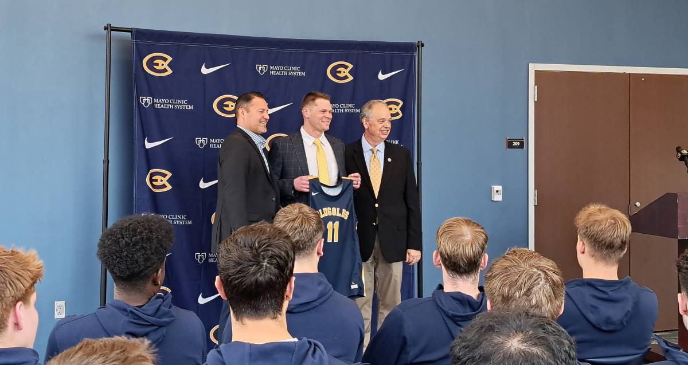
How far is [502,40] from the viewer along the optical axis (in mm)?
4910

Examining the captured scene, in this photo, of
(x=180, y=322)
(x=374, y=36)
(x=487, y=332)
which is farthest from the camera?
(x=374, y=36)

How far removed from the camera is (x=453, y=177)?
190 inches

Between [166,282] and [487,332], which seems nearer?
[487,332]

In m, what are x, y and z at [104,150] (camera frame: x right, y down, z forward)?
(-1.56, -0.21, 4.00)

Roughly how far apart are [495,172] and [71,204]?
3.12m

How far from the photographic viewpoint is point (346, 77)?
14.7 feet

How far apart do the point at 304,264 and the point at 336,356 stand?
430 mm

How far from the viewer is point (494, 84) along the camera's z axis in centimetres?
490

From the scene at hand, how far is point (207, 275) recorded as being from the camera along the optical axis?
4.16m

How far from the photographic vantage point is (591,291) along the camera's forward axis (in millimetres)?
2260

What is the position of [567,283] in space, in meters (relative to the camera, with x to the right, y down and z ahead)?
(0.86, 0.39, 2.36)

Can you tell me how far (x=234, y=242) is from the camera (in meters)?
1.52

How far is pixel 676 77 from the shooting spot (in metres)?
5.22

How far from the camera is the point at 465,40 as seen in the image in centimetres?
484

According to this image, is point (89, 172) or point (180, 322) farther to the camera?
point (89, 172)

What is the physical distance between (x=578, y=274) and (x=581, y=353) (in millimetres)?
3109

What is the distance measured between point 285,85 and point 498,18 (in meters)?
1.84

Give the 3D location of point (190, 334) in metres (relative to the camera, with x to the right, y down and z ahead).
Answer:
(-0.47, 0.47, 1.90)

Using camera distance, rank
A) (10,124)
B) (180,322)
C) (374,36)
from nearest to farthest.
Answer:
(180,322) → (10,124) → (374,36)

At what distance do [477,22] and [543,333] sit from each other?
4.28m

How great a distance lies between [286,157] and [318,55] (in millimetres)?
886
